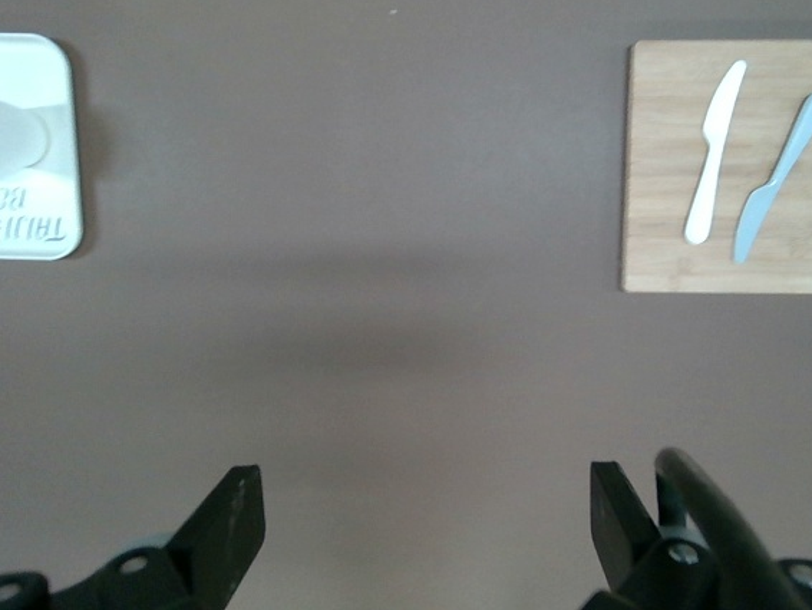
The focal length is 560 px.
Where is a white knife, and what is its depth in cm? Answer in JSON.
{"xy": [715, 127], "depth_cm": 52.1}
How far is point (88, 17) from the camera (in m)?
0.54
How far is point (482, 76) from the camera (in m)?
0.54
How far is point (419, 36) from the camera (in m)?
0.53
